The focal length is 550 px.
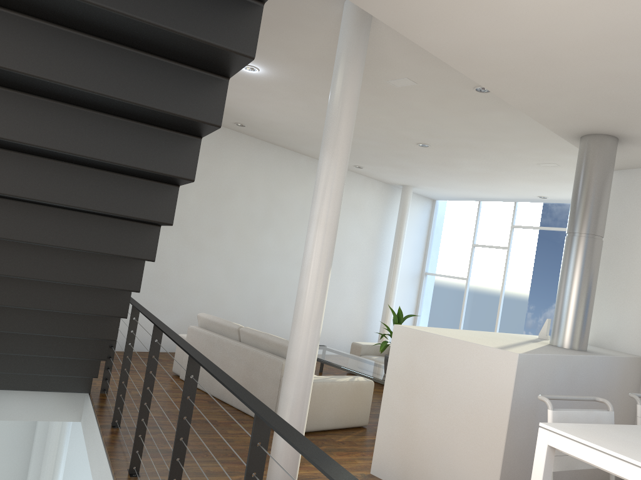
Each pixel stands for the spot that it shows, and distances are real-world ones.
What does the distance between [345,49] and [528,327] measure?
5503mm

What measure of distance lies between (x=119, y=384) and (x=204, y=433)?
0.58m

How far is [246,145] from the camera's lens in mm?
6070

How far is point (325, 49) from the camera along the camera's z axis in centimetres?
336

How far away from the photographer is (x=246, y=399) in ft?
4.82

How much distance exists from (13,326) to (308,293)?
5.17 ft

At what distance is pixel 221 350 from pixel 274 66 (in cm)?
210

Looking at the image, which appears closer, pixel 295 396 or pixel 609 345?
pixel 295 396

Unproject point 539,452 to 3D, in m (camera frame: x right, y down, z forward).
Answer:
(0.66, 0.60, 1.67)

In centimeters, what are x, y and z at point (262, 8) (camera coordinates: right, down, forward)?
(-17, -72, 163)

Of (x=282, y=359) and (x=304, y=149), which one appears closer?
(x=282, y=359)

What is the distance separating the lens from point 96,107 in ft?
6.06

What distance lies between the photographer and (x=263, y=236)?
20.8ft

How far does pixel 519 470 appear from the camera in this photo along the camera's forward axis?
2690 millimetres

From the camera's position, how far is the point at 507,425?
2.57 m

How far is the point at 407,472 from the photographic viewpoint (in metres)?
2.92

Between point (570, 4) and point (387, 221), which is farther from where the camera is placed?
point (387, 221)

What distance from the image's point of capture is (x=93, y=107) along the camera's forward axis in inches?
73.0

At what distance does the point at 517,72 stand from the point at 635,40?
58 cm

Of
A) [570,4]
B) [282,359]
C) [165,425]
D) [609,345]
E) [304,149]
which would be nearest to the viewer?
[570,4]

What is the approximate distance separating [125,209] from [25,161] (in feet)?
1.25

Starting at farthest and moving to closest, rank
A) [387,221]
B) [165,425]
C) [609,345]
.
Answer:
1. [387,221]
2. [609,345]
3. [165,425]

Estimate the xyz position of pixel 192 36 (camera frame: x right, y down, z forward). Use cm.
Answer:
(-36, -61, 154)
